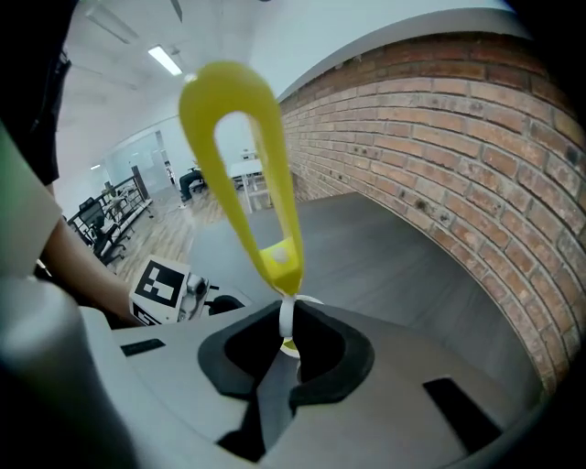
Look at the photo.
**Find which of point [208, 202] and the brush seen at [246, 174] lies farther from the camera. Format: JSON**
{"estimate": "point [208, 202]"}

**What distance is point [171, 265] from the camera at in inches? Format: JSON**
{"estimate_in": 6.1}

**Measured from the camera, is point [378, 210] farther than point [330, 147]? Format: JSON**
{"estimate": false}

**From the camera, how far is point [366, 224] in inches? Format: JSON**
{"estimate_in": 18.1}

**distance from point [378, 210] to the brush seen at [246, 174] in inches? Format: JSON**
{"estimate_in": 41.4}

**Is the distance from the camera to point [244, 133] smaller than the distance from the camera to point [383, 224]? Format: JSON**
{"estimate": false}

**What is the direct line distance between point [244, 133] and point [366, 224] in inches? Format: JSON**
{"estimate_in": 143.7}

